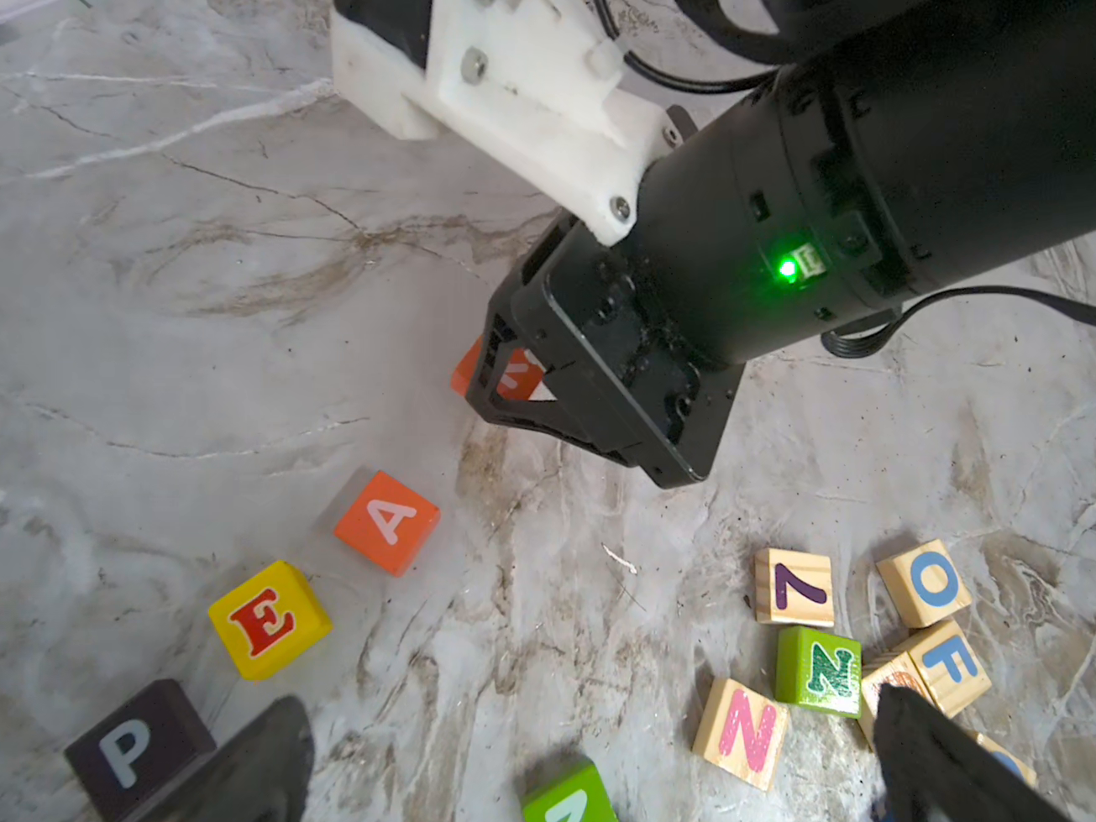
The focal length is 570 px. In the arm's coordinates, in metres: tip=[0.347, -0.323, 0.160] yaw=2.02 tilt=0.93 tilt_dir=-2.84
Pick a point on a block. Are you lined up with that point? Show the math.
Block: at (135, 750)
Going straight down, the gripper lands at: (532, 703)
Gap right in the picture ≈ -0.131 m
Gap up in the picture ≈ -0.012 m
Picture right, in the arm's axes = (cos(yaw), sin(yaw)) = (cos(2.02), sin(2.02)) = (-0.434, 0.901)
Picture up, in the arm's axes = (-sin(yaw), cos(yaw)) = (-0.901, -0.434)
Move = gap right * picture right + gap up * picture up = -0.131 * (-0.434, 0.901) + (-0.012) * (-0.901, -0.434) = (0.068, -0.113) m
Target = tip + move = (0.347, -0.323) + (0.068, -0.113) = (0.415, -0.436) m
Length of the move = sqrt(0.068^2 + (-0.113)^2) = 0.132 m
Lined up (within 0.02 m)? 0.132 >= 0.02, so no
